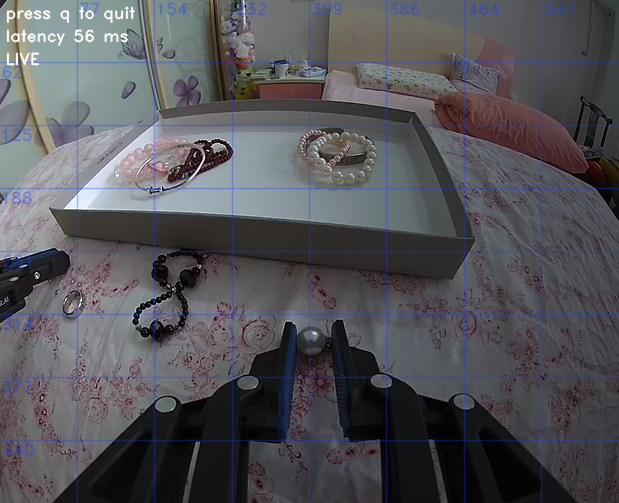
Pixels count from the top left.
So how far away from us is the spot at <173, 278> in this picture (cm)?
14.9 cm
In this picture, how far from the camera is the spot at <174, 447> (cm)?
5.1 cm
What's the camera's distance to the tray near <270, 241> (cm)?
14.2 cm
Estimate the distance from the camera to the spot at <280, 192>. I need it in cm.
20.1 cm
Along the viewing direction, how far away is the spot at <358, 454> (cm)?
8.8 cm
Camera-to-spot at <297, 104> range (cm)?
27.2 cm
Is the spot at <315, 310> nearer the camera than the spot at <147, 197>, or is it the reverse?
The spot at <315, 310>
